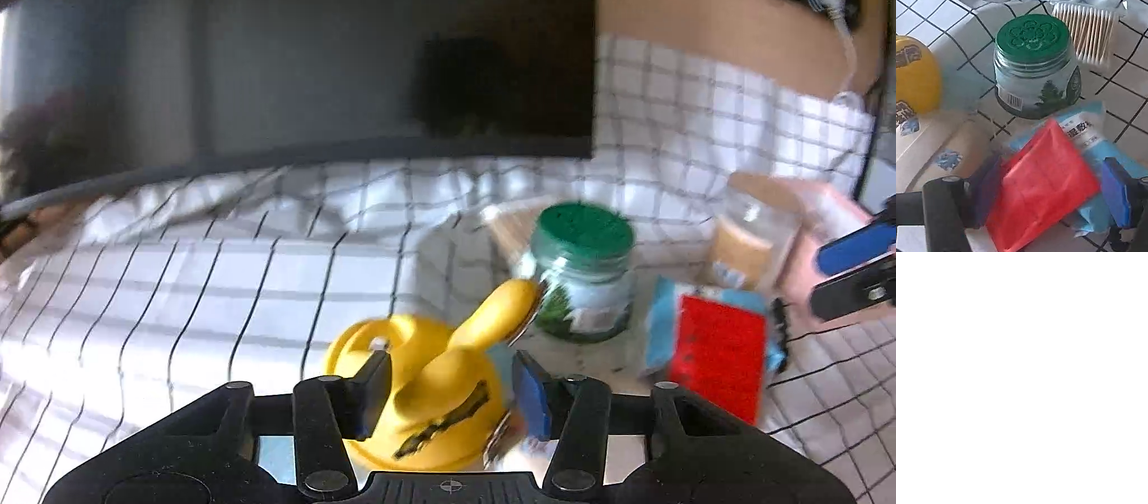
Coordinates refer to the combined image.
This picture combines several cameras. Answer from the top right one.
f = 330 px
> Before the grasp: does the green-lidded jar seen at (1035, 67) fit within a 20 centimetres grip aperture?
Yes
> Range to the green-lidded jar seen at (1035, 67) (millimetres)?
Maybe 270 millimetres.
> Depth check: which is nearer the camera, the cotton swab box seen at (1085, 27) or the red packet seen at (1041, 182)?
the red packet
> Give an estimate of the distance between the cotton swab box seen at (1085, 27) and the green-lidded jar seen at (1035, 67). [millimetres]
About 121 millimetres.
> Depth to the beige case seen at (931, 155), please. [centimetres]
Around 24.3 centimetres.
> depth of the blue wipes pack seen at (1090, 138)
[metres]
Depth: 0.245 metres.
